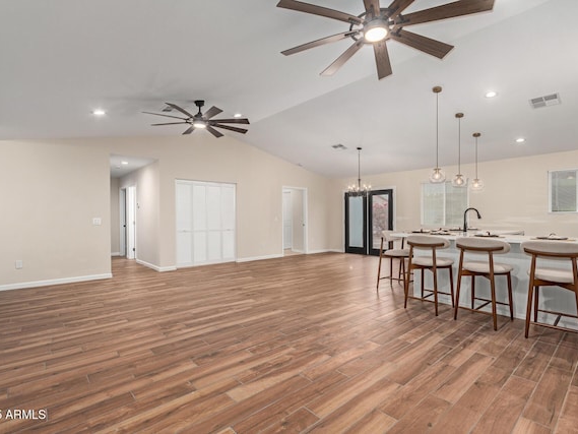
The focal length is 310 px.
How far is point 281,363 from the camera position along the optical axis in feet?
8.44

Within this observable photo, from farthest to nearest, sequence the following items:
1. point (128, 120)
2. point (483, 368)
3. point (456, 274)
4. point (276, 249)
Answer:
point (276, 249) > point (128, 120) > point (456, 274) > point (483, 368)

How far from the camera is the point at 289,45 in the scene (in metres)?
3.13

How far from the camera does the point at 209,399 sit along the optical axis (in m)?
2.09

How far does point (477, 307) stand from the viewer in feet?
12.4

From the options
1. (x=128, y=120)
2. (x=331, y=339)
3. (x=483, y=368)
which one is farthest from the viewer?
(x=128, y=120)

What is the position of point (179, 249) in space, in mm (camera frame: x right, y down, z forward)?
(-2595, 770, 7506)

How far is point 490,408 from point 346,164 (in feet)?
24.0

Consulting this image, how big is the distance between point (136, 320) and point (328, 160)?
629 cm

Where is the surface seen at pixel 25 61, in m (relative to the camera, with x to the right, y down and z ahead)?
(-2.21, -1.31, 2.70)

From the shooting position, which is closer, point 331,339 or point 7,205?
point 331,339

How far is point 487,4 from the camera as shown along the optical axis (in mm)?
1975

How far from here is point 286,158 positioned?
29.8 feet

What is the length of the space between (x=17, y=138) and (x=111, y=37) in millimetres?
4301

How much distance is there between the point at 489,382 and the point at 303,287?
333cm

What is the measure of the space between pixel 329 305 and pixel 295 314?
1.92ft

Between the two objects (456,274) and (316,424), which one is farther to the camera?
(456,274)

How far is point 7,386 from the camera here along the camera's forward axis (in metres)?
2.33

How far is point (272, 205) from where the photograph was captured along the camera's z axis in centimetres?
914

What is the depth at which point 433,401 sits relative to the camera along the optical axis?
2.00 meters

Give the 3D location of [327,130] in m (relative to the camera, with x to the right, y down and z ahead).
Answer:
(0.82, -1.83, 6.57)

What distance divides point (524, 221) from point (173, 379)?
743 centimetres

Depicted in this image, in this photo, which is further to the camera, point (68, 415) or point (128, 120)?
point (128, 120)
